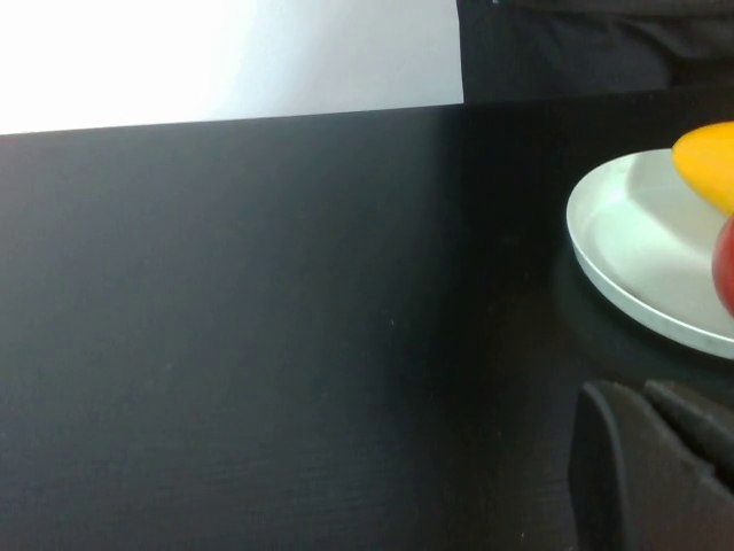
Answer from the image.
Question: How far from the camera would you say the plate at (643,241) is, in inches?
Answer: Its depth is about 16.9 in.

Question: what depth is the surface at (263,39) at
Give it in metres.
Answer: I'd estimate 0.675 m.

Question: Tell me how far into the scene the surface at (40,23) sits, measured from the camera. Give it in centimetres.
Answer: 63.0 cm or so.

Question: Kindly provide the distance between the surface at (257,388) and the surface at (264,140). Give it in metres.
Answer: Just about 0.261 m.

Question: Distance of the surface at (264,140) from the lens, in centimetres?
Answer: Roughly 55.1 cm.

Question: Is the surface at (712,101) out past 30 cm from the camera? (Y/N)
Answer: Y

